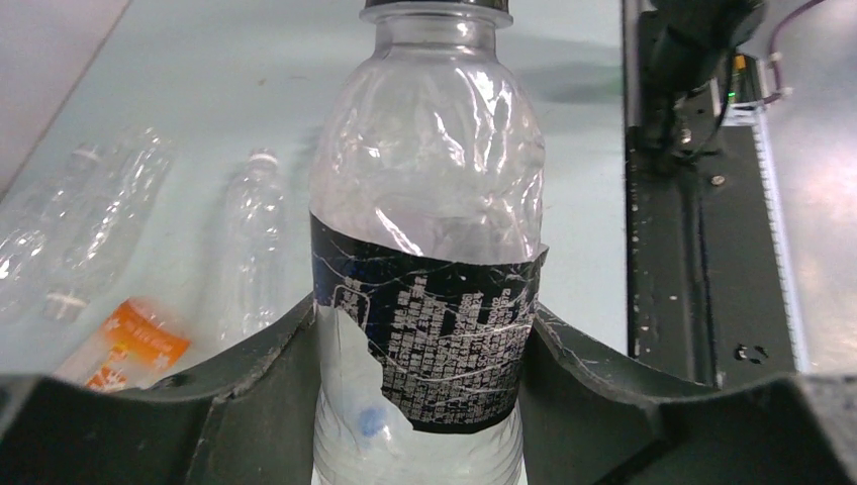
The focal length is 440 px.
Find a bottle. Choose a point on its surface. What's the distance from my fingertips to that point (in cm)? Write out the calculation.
Where the fingertips would meet: pixel (424, 295), depth: about 14.9 cm
Bottle: pixel (90, 263), depth: about 41.9 cm
Forward = object depth - fingertip depth = 41.9 - 14.9 = 27.0 cm
Right of the fingertips: about -33.0 cm
Down from the fingertips: about 0.2 cm
Distance = sqrt(forward^2 + right^2 + down^2) = sqrt(27.0^2 + (-33.0)^2 + 0.2^2) = 42.6 cm
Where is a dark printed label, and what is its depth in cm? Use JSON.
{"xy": [442, 312], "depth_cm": 9.0}
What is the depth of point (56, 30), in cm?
57.6
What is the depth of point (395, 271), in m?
0.088
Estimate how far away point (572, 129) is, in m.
0.463
